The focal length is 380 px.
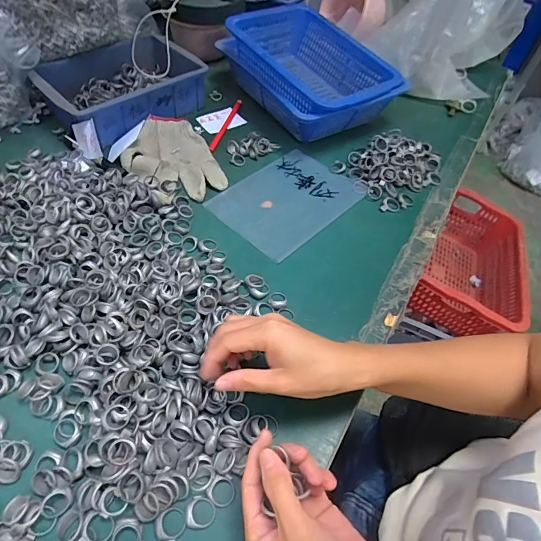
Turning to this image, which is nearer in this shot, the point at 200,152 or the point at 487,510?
the point at 487,510

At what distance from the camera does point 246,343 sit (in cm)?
30.8

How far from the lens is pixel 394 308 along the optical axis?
0.449m

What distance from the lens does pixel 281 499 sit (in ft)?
0.838

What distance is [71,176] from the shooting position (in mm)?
530

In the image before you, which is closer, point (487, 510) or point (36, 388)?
point (487, 510)

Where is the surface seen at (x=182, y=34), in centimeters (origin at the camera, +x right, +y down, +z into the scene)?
(-17.9, -48.1, 76.5)

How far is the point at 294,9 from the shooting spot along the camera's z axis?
2.336ft

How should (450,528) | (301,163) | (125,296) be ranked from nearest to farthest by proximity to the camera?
(450,528)
(125,296)
(301,163)

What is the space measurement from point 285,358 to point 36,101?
664 millimetres

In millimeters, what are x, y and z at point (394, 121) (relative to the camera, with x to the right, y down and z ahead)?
(217, -262, 678)

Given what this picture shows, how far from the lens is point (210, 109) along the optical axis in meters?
0.713

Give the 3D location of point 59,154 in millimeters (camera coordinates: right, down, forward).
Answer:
(-326, -179, 573)

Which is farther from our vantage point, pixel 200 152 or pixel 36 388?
pixel 200 152

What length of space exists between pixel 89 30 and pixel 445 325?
986 mm

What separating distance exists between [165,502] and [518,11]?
0.993 m

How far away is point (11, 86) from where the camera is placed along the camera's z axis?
592mm

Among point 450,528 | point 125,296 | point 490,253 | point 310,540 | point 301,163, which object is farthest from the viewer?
point 490,253

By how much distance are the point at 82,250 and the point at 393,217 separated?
41.3cm

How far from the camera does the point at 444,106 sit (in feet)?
2.456

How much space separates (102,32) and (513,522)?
0.821 metres

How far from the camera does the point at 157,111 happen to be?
25.12 inches

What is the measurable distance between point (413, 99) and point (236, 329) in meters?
0.658
